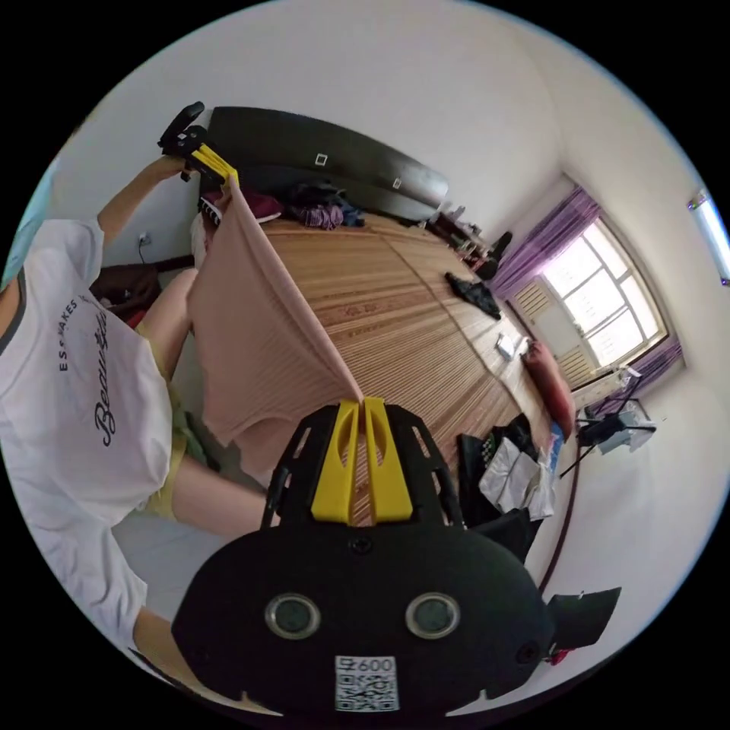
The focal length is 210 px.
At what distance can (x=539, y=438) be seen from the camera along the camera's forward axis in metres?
1.052

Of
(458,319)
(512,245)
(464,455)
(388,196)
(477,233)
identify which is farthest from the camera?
(512,245)

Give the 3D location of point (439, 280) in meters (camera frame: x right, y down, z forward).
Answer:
(0.573, -0.714, 1.445)

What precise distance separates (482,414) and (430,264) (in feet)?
4.053

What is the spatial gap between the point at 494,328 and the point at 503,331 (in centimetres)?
15.6

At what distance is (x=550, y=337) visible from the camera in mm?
3498

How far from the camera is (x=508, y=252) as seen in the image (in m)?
3.496

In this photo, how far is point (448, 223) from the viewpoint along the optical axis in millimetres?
2217

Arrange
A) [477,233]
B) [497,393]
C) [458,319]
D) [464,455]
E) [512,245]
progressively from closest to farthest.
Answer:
[464,455]
[497,393]
[458,319]
[477,233]
[512,245]

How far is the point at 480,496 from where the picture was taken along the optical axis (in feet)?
2.216

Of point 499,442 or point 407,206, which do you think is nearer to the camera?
point 499,442

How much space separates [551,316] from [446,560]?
207.91 inches

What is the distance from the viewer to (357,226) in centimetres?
135.0

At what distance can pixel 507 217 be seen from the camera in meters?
2.912

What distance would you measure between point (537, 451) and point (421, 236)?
81.57 inches

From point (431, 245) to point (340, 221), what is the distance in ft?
3.333

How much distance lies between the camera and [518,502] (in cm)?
66.7

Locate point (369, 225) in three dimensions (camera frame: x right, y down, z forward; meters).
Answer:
(0.055, -1.195, 1.457)

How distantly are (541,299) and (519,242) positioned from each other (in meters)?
1.281

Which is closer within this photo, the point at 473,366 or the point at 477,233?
the point at 473,366

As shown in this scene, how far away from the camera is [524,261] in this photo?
10.751 feet

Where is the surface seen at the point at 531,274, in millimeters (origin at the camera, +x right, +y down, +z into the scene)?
(3422, -2058, 3274)

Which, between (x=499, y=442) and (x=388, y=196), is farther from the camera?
(x=388, y=196)
